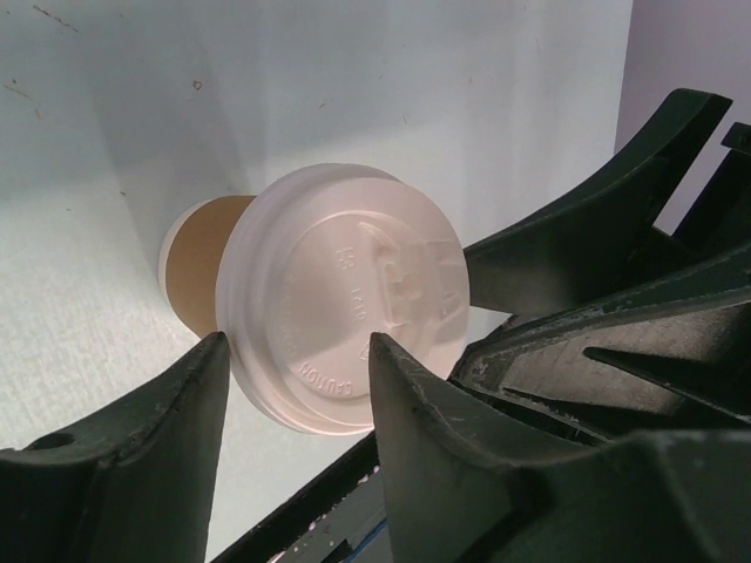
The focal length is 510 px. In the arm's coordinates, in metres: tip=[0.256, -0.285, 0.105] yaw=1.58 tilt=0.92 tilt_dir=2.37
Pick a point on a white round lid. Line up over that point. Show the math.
White round lid: at (343, 263)
Where the gripper would land: (297, 343)
Offset right in the picture ≈ 0.015 m
Offset up in the picture ≈ 0.022 m
Picture right, in the arm's axes = (cos(yaw), sin(yaw)) = (cos(1.58), sin(1.58)) = (-0.009, 1.000)
Picture up, in the arm's axes = (-sin(yaw), cos(yaw)) = (-1.000, -0.009)
Move = offset right · picture right + offset up · picture up = 0.015 · (-0.009, 1.000) + 0.022 · (-1.000, -0.009) = (-0.022, 0.015) m
New position = tip + move = (0.256, -0.285) + (-0.022, 0.015) = (0.234, -0.270) m
Length of the move = √((-0.022)² + 0.015²) = 0.027 m
Lined up before moving (within 0.02 m)? 0.027 ≥ 0.02, so no
